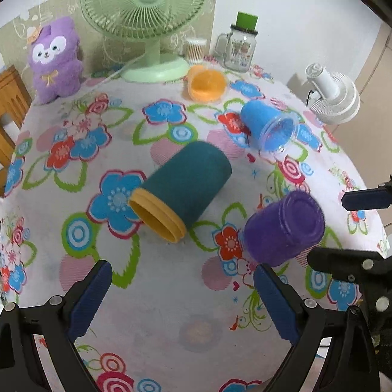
**Which has the larger depth value, the purple cup near (285, 228) or the orange cup near (207, 83)?**
The orange cup

**what depth is the blue cup near (270, 128) at
Measure in inches. Round it.**
Around 9 in

**how far away is the point at (152, 238) from the camera in this shot
Measure in inches. Round it.**
Around 8 in

**Could you check which is nearer to the camera, the point at (258, 344) or the point at (301, 287)?**
The point at (258, 344)

